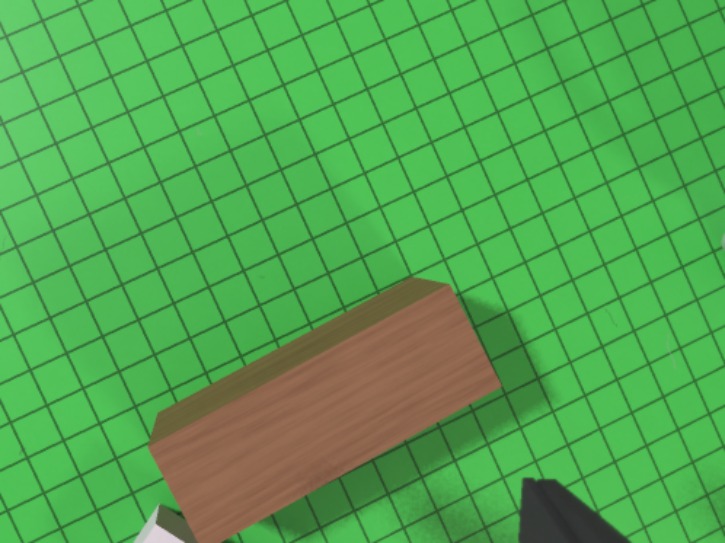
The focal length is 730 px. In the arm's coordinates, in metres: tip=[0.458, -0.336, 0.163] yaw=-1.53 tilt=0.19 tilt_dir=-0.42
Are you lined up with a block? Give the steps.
Block: pixel (319, 408)
Where the gripper would land: (227, 366)
Gap right in the picture: about 0.025 m
Gap up in the picture: about -0.005 m
Picture right, in the arm's axes = (cos(yaw), sin(yaw)) = (cos(-1.53), sin(-1.53)) = (0.041, -0.999)
Picture up, in the arm's axes = (-sin(yaw), cos(yaw)) = (0.999, 0.041)
Move = gap right * picture right + gap up * picture up = 0.025 * (0.041, -0.999) + (-0.005) * (0.999, 0.041) = (-0.004, -0.025) m
New position = tip + move = (0.458, -0.336) + (-0.004, -0.025) = (0.454, -0.361) m
Length of the move = sqrt((-0.004)^2 + (-0.025)^2) = 0.025 m
Lined up (within 0.02 m)? 0.025 >= 0.02, so no
